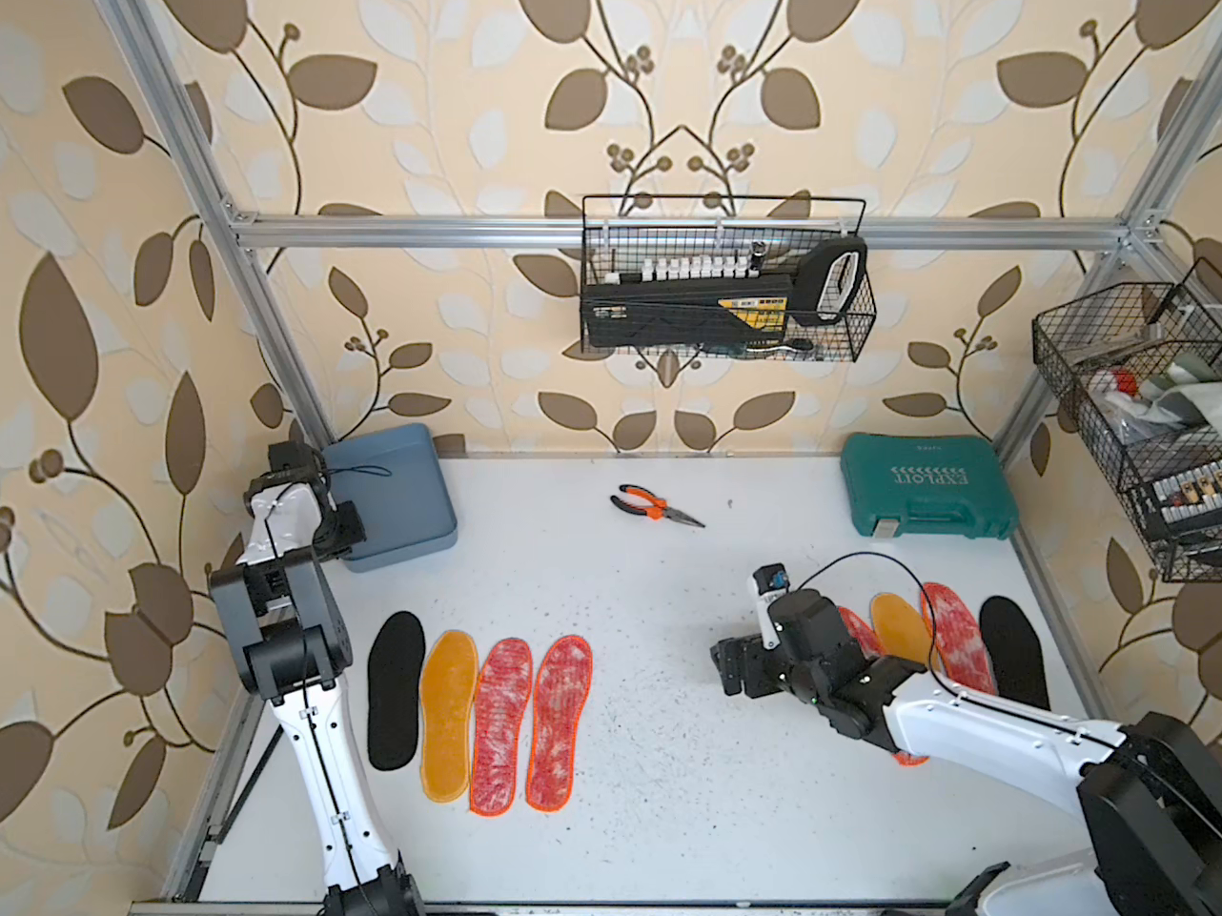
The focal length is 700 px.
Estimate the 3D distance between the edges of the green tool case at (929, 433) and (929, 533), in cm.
17.8
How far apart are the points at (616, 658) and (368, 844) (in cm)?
41.2
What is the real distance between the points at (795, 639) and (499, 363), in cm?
66.5
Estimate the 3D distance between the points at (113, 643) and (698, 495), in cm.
81.0
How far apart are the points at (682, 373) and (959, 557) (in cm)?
52.8
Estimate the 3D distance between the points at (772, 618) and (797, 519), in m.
0.455
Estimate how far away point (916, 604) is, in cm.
103.6
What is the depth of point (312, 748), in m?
0.654
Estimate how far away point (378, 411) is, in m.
1.202
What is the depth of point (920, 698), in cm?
60.4
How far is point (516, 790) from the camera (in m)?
0.867
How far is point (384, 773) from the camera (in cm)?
87.4
